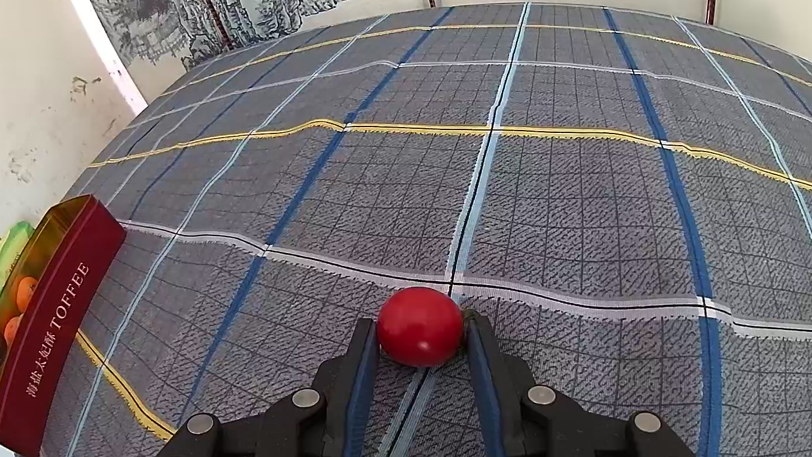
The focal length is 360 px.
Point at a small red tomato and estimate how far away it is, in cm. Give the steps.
Pixel: (419, 326)
Opposite edges: (377, 327), (463, 327)
Apparent size = 463 − 377 = 86 px
Physical size ≈ 2.8 cm
Distance from the camera = focal length × physical size ÷ apparent size = 360 × 2.8 ÷ 86 = 11.7 cm
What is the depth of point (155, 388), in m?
0.14
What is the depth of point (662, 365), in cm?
10.2
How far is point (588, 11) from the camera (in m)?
0.35
